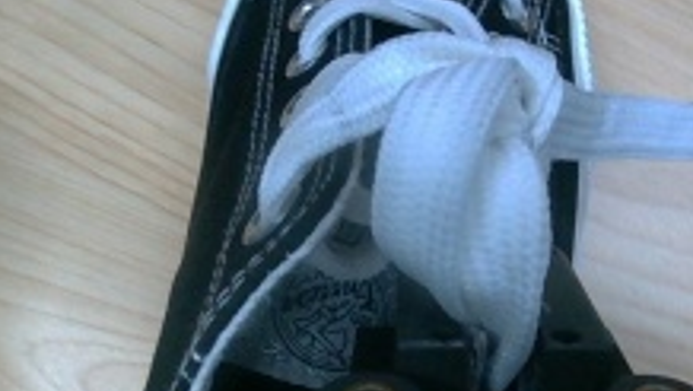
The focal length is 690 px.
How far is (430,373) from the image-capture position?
77 millimetres

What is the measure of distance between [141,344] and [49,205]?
1.74 inches

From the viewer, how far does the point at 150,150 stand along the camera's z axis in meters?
0.192

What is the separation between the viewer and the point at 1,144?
191 mm

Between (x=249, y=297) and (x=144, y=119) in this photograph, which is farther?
(x=144, y=119)

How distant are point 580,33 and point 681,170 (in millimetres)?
51

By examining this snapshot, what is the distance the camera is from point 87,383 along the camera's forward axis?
0.174 metres

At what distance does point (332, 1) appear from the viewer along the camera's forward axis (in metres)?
0.152

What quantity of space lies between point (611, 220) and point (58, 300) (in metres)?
0.149

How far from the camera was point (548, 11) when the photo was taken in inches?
7.03

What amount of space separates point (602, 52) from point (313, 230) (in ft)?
0.471

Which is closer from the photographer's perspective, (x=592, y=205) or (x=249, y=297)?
(x=249, y=297)

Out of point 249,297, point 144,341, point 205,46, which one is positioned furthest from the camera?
point 205,46

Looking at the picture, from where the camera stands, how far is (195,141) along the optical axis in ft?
0.631

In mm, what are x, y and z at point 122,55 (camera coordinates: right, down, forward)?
(-61, -38, 199)

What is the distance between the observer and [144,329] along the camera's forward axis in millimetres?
178

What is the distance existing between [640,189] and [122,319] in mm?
145

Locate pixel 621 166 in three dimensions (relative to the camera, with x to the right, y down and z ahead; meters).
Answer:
(0.079, -0.008, 0.194)

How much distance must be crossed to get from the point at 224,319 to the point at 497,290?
0.038 m

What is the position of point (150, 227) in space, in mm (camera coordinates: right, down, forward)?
(-51, 9, 186)

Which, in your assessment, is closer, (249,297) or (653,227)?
(249,297)

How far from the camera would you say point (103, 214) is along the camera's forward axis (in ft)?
0.611

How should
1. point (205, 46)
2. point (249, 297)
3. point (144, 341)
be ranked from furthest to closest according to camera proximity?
point (205, 46) → point (144, 341) → point (249, 297)
